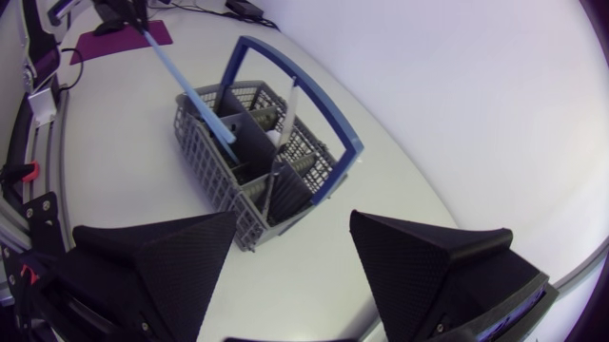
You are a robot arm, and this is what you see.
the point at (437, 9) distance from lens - 18 inches
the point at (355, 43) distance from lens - 28 inches
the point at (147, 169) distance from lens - 11 inches
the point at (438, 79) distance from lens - 22 inches
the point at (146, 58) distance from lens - 17 inches
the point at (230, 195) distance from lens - 9 inches
